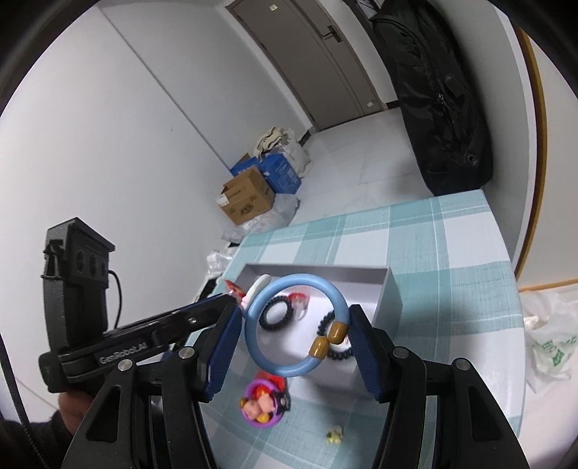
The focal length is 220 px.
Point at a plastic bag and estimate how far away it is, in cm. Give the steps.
Pixel: (285, 204)
Edge pixels: (230, 241), (298, 200)
Size in pixels = √((298 - 230)² + (241 - 200)²) = 79 px
Real size ≈ 46.5 cm
Depth = focal length · real size / size in pixels = 220 · 46.5 / 79 = 129.5 cm
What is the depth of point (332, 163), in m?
1.539
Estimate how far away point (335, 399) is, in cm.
16.4
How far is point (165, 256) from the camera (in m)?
0.996
